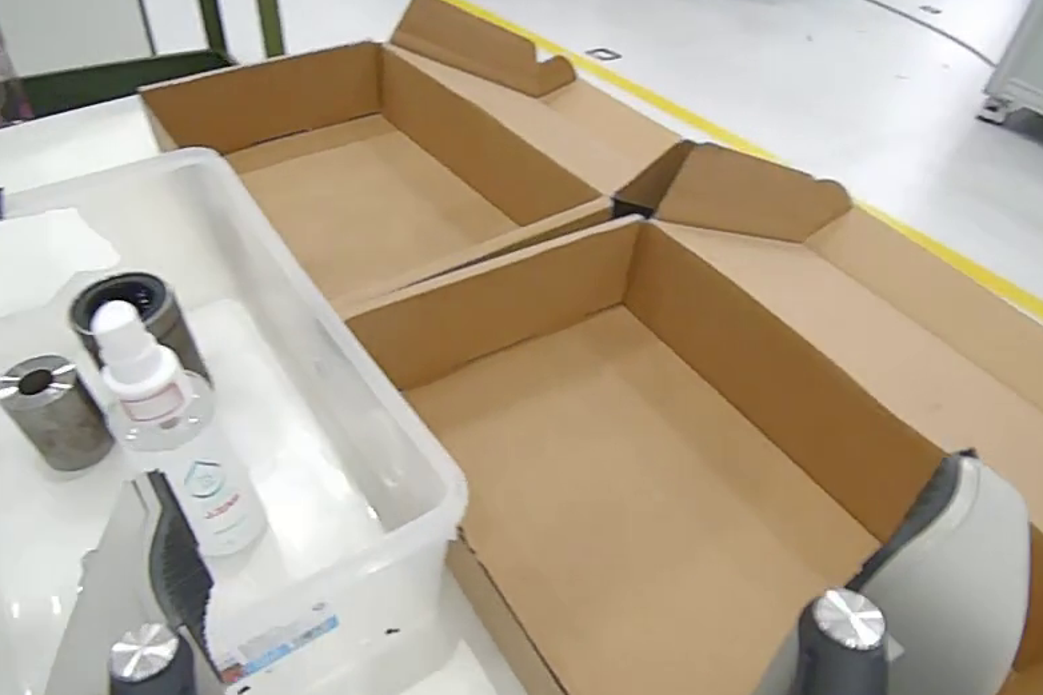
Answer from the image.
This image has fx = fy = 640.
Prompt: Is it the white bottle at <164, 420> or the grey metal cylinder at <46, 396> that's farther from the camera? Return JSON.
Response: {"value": "grey metal cylinder"}

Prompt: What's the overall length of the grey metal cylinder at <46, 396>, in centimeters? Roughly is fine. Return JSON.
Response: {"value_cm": 6}

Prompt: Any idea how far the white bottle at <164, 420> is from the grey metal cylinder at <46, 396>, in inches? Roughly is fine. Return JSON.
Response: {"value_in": 5}

